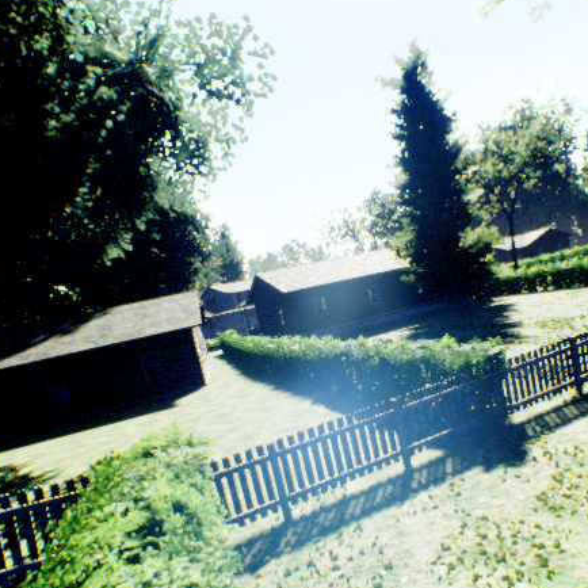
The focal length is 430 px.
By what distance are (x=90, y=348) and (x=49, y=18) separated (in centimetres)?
1472

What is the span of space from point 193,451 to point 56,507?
8.80ft

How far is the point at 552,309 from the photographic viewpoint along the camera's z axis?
23.9 m

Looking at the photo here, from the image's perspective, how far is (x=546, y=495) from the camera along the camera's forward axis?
581 cm

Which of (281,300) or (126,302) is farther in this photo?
(126,302)

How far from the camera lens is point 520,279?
122ft

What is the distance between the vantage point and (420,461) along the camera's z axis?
317 inches

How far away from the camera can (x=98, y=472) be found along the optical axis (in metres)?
5.14

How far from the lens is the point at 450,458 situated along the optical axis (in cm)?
785

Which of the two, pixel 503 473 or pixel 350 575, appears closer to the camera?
pixel 350 575

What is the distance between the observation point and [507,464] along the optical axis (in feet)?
23.0

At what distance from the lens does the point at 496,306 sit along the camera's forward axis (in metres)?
31.7

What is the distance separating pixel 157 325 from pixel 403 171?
22349 millimetres

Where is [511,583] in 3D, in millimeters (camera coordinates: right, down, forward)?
(2421, 3219, 4275)

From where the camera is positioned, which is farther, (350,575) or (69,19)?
(69,19)

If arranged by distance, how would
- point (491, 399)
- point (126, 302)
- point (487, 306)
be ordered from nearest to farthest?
point (491, 399) < point (487, 306) < point (126, 302)

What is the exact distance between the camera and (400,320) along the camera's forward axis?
37.3m

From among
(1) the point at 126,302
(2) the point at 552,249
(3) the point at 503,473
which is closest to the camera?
(3) the point at 503,473

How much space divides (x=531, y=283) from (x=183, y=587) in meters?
39.9

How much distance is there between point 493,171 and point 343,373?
5195 centimetres

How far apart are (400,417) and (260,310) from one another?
3445 centimetres

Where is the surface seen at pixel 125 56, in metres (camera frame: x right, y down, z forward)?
(-6.49, -9.14, 19.00)

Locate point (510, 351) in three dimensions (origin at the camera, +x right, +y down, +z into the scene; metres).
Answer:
(8.29, 2.22, 15.78)
